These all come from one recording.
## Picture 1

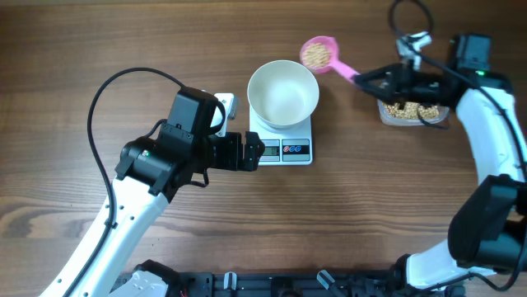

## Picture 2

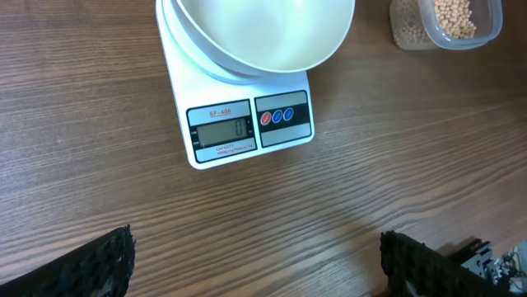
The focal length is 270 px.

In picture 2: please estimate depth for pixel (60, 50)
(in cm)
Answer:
Around 23.6 cm
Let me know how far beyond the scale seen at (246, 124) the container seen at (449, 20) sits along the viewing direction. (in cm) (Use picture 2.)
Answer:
Around 10.5 cm
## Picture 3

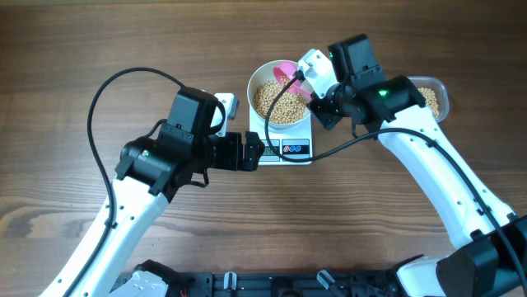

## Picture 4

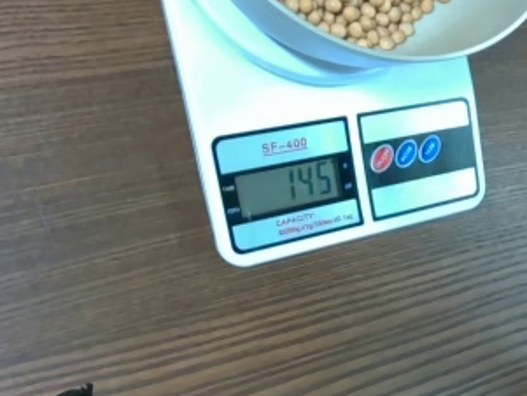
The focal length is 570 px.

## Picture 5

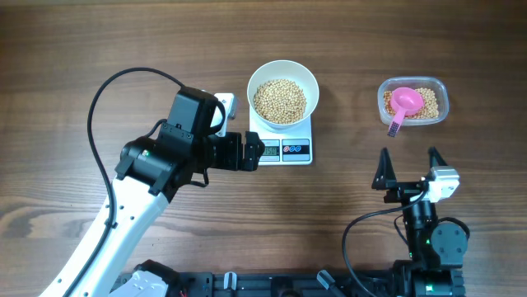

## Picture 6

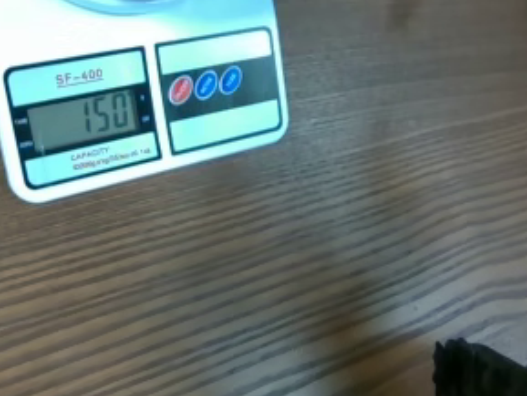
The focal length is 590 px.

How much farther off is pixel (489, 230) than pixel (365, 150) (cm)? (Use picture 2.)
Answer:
Around 11.8 cm
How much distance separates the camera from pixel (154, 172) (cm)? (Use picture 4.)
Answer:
Around 28.3 cm
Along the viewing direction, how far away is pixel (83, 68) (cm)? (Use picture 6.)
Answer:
Around 25.8 cm
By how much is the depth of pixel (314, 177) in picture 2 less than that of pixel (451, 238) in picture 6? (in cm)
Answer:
7.6 cm
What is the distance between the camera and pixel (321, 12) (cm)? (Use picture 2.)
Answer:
Around 26.5 cm
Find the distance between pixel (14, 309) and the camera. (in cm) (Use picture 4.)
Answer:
Around 26.7 cm
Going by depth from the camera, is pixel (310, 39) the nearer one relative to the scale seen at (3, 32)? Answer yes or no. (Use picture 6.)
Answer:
No
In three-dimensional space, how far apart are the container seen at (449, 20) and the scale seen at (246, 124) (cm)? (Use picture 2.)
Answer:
Around 35.1 cm
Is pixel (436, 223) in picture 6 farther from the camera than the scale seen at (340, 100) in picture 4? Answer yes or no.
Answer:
Yes
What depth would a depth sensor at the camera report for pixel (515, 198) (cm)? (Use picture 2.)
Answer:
Around 53.3 cm
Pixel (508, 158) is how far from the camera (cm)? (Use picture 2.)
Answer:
Around 52.7 cm
